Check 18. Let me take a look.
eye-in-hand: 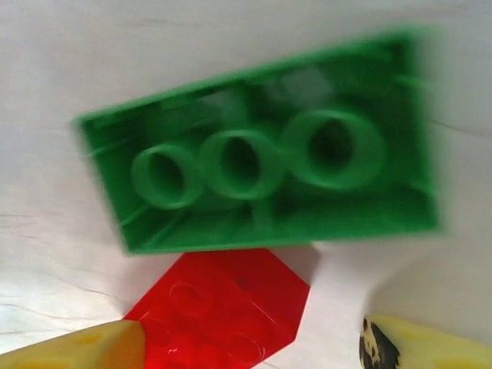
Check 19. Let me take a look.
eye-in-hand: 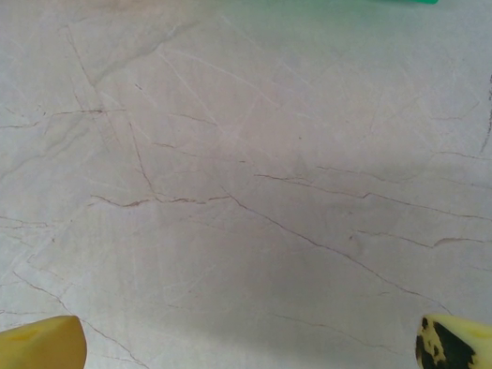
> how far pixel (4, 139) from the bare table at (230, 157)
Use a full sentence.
distance from pixel (4, 139) to the bare table at (230, 157) is roughly 12.2 centimeters
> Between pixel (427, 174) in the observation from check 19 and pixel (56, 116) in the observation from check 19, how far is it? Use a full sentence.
The estimated distance from pixel (427, 174) in the observation from check 19 to pixel (56, 116) in the observation from check 19 is 18.4 centimeters.
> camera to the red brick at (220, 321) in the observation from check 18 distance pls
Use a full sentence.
From the lens, the red brick at (220, 321) in the observation from check 18 is about 8.9 centimeters away.
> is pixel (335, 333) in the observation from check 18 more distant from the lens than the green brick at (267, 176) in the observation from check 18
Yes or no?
Yes
